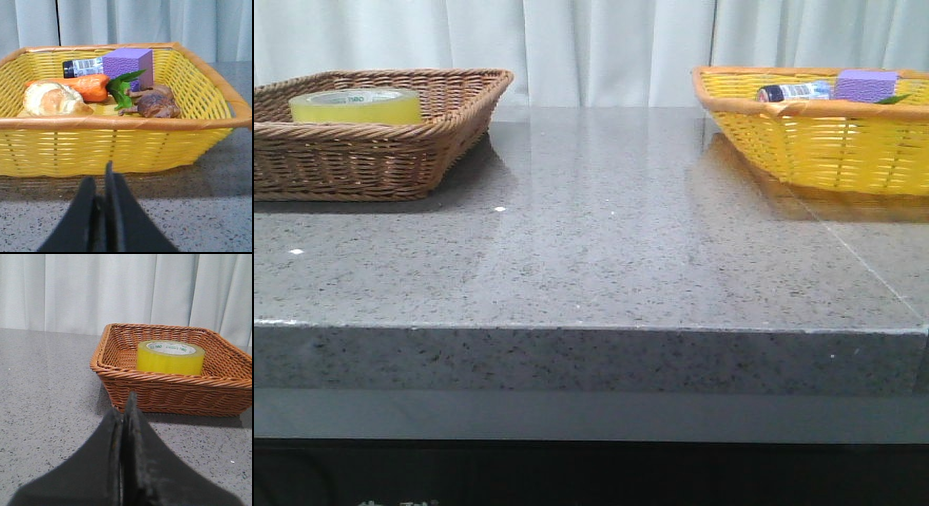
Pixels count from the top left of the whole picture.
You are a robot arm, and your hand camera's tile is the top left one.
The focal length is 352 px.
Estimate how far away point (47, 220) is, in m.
0.280
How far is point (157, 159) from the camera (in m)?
0.291
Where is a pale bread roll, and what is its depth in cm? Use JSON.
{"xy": [54, 99], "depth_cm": 42.2}
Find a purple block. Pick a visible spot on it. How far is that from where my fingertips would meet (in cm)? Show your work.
Where the fingertips would meet: at (105, 202), depth ~ 11.7 cm
Purple block: at (129, 64), depth ~ 51.5 cm
Forward = object depth - fingertip depth = 51.5 - 11.7 = 39.8 cm
Right of the fingertips ~ 4.5 cm
Down from the fingertips ~ -9.3 cm
Total distance = sqrt(forward**2 + right**2 + down**2) = sqrt(39.8**2 + 4.5**2 + (-9.3)**2) = 41.1 cm
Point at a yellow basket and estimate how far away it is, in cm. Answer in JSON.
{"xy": [71, 147], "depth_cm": 27.7}
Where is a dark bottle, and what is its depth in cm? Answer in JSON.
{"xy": [83, 68], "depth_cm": 57.2}
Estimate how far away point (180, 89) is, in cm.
48.0
